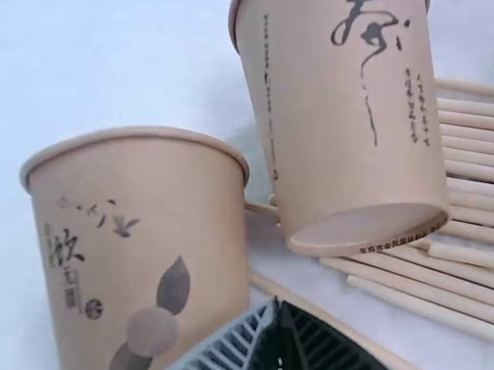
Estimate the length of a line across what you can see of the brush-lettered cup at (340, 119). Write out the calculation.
Real size ≈ 5.2 cm
Endpoints: (259, 127), (438, 111)
Size in the image = √((438 − 259)² + (127 − 111)²) = 180 px
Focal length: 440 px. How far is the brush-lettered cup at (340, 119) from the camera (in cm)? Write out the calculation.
Depth = focal length × real size ÷ size in the image = 440 × 5.2 ÷ 180 = 12.7 cm
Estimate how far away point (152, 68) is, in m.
0.197
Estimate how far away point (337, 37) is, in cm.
11.9
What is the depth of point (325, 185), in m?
0.117
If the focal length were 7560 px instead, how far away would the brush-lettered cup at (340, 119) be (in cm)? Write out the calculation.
Depth = focal length × real size ÷ size in the image = 7560 × 5.2 ÷ 180 = 218.4 cm
